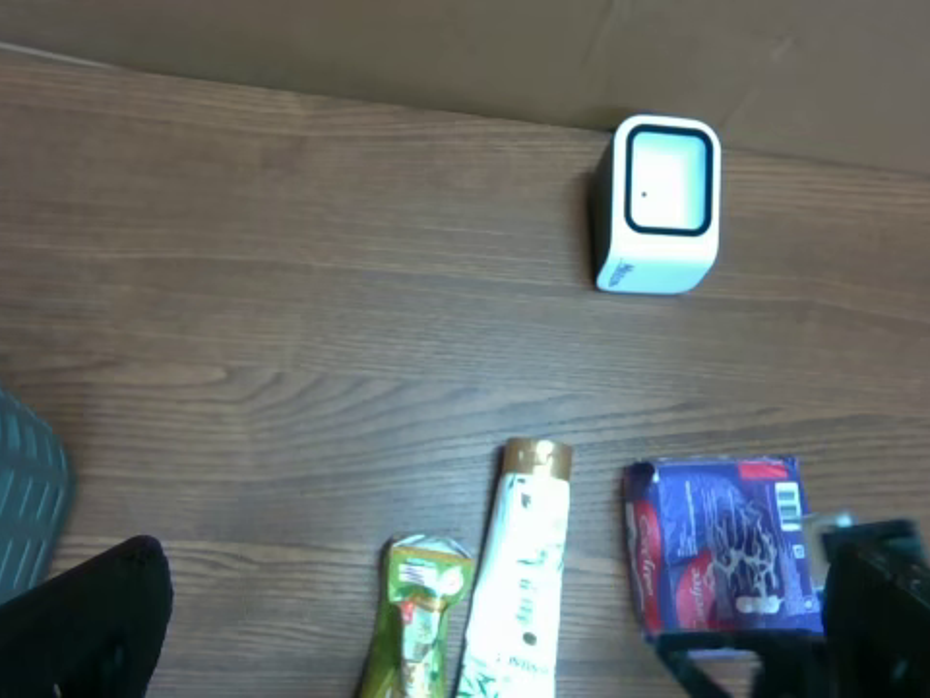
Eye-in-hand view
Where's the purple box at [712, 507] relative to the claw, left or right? Right.
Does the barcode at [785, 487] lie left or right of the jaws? From what I can see, right.
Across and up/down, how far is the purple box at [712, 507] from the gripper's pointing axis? Move 15.1 cm right and 21.3 cm down.
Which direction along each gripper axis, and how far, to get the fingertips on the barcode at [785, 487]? Go 20.5 cm right, 20.6 cm down and 28.1 cm forward.
